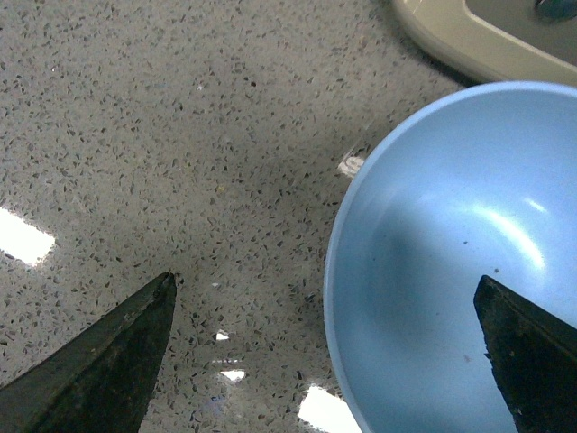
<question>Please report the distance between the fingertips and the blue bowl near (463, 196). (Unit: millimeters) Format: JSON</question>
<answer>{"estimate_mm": 89}</answer>
